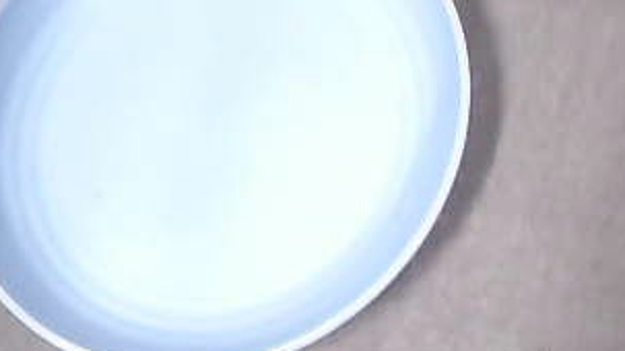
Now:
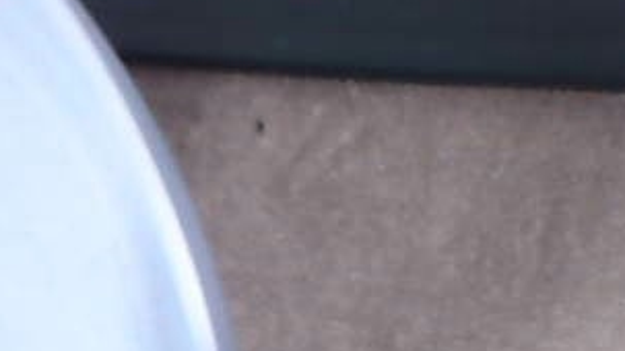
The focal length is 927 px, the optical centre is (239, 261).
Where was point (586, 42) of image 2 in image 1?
out of view
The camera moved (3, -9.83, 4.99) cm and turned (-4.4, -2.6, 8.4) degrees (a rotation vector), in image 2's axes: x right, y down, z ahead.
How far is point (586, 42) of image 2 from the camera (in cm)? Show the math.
Match in image 1: out of view, so can't triangulate
Depth by eye ≈ 27.5 cm
